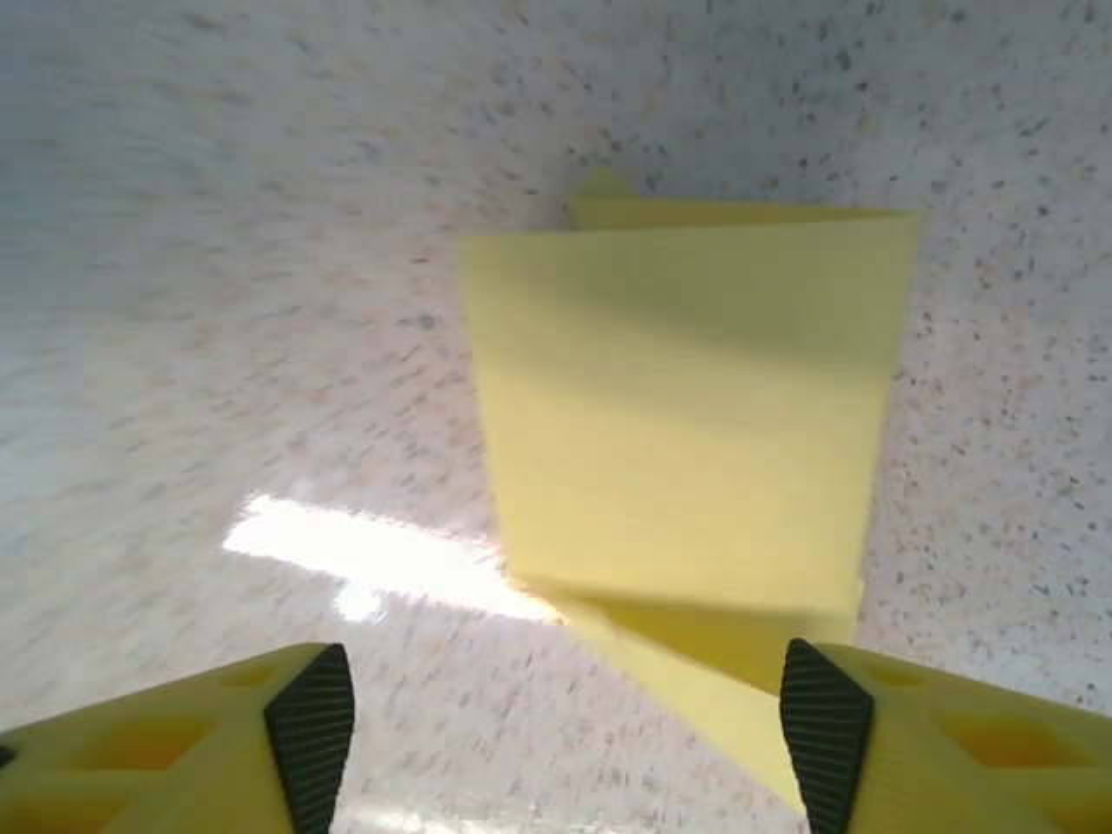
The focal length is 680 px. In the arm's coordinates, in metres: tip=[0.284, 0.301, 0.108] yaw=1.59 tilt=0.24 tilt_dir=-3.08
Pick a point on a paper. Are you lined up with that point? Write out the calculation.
Paper: pixel (695, 435)
Spot straight below the gripper: (569, 484)
Offset right in the image ≈ 0.031 m
Offset up in the image ≈ 0.015 m
Image right, in the arm's axes = (cos(yaw), sin(yaw)) = (cos(1.59), sin(1.59)) = (-0.019, 1.000)
Image up, in the arm's axes = (-sin(yaw), cos(yaw)) = (-1.000, -0.019)
Move = offset right × image right + offset up × image up = 0.031 × (-0.019, 1.000) + 0.015 × (-1.000, -0.019) = (-0.016, 0.031) m
New position = tip + move = (0.284, 0.301) + (-0.016, 0.031) = (0.268, 0.332) m
Length of the move = √((-0.016)² + 0.031²) = 0.035 m
Lined up (within 0.02 m)? 0.035 ≥ 0.02, so no
